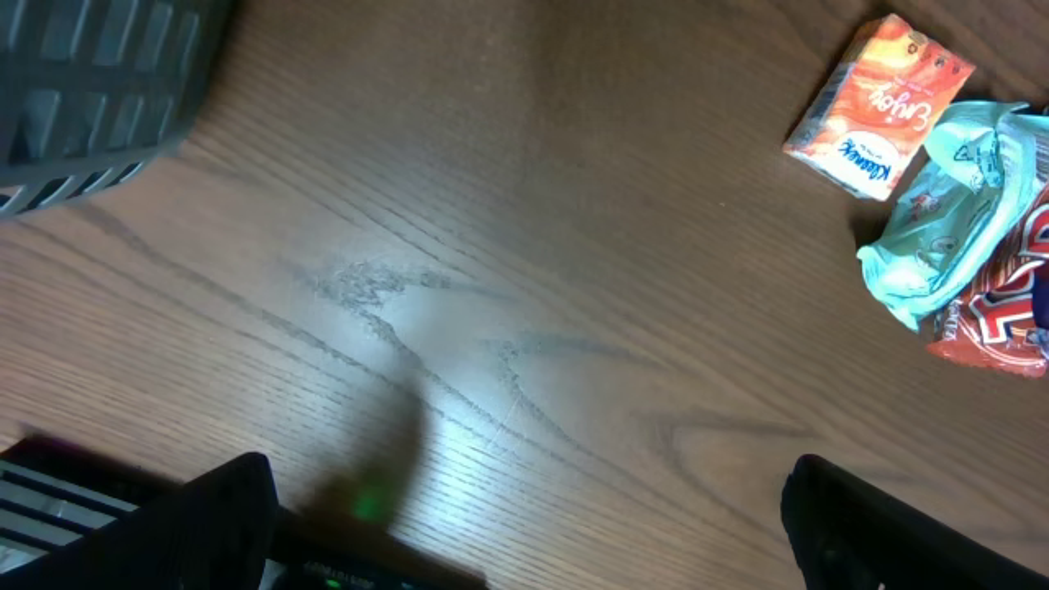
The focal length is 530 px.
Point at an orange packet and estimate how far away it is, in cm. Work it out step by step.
Position in the image: (897, 79)
Endpoints: (831, 78), (923, 137)
Span in pixels = √((923 − 831)² + (137 − 78)²) = 109 px
Real span ≈ 5.3 cm
Depth = focal length × real span ÷ span in pixels = 530 × 5.3 ÷ 109 = 25.8 cm
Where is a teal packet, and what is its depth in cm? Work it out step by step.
Position in the image: (967, 199)
Endpoints: (915, 182), (1000, 237)
Span in pixels = √((1000 − 915)² + (237 − 182)²) = 101 px
Real span ≈ 5.0 cm
Depth = focal length × real span ÷ span in pixels = 530 × 5.0 ÷ 101 = 26.2 cm
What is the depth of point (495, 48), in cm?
27.0
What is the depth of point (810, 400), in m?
0.33
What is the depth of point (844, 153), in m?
0.26
